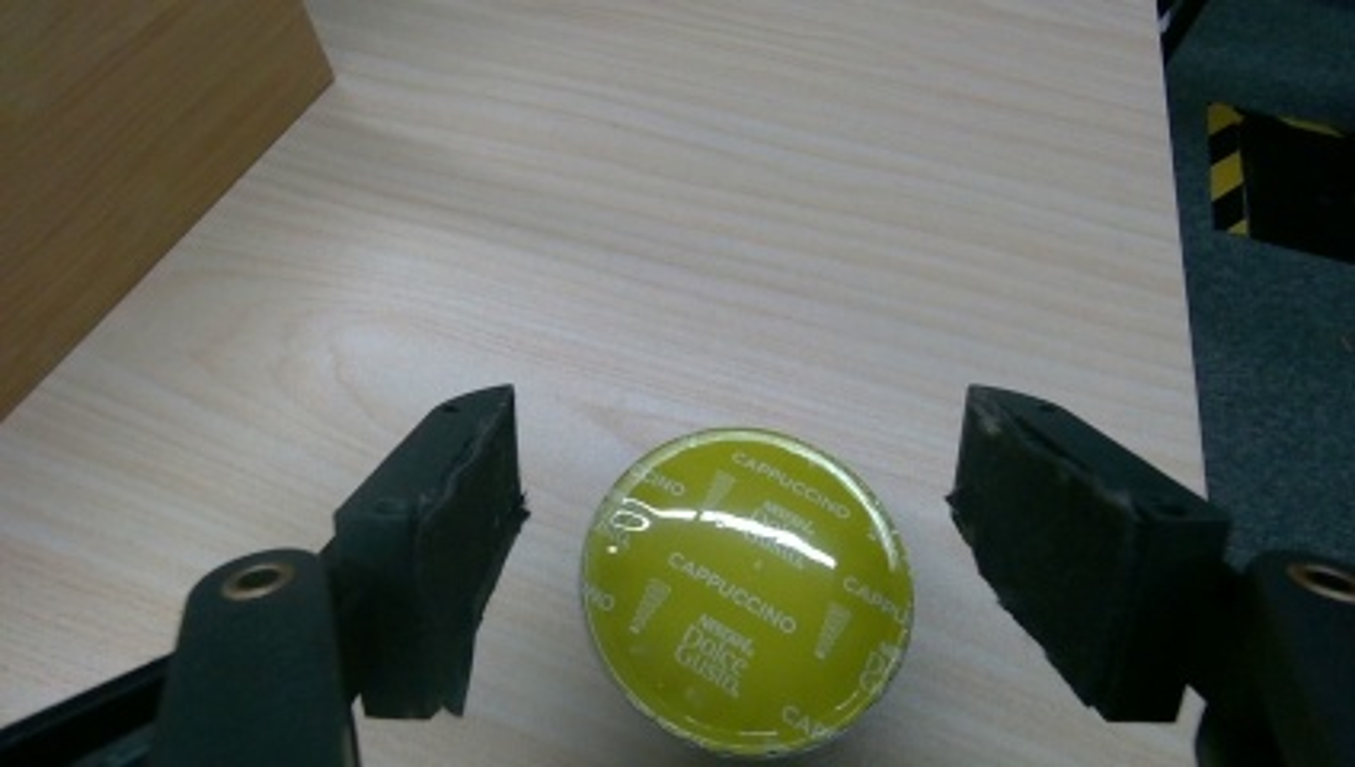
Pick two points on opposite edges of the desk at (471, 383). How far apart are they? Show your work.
Real size ~ 28.7 cm
Edge pixels: (43, 383), (1190, 383)
Size in the image = 1190 - 43 = 1147 px
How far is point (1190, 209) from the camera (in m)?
1.18
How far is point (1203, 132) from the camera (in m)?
1.29
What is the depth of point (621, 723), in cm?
13.0
